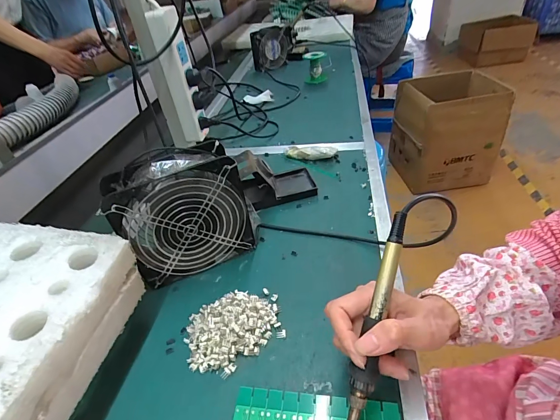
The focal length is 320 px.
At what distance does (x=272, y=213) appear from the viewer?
0.51 m

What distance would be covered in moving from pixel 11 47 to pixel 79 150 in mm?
910

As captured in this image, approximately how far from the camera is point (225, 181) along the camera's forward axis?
0.37 metres

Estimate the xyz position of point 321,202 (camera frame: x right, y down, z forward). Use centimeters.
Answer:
(6.5, -1.1, 51.2)

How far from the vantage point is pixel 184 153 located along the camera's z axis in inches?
14.91

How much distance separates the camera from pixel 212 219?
1.271 ft

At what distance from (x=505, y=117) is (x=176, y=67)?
1.62 metres

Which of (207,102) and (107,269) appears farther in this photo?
(207,102)

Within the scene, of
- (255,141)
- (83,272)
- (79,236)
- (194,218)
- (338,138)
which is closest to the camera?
(83,272)

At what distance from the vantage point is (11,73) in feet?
4.10

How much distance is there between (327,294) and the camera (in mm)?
381

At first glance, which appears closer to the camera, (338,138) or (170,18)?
(170,18)

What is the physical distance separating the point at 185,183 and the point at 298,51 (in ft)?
3.54

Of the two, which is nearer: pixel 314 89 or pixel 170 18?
pixel 170 18

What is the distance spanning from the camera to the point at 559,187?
1.65 meters

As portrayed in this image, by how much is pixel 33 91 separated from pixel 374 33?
5.198 ft

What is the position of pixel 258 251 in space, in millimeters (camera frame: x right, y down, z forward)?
(-30, 59, 442)

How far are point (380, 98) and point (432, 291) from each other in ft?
7.25

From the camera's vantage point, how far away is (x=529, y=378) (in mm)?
372

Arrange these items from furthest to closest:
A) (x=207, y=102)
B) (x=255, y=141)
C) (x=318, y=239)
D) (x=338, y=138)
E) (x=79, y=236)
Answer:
(x=338, y=138) > (x=255, y=141) > (x=207, y=102) > (x=318, y=239) > (x=79, y=236)

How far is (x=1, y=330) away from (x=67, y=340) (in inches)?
1.96

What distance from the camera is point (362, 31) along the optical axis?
5.656 ft

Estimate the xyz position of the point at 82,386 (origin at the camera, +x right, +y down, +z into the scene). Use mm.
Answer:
(-167, 150, 263)
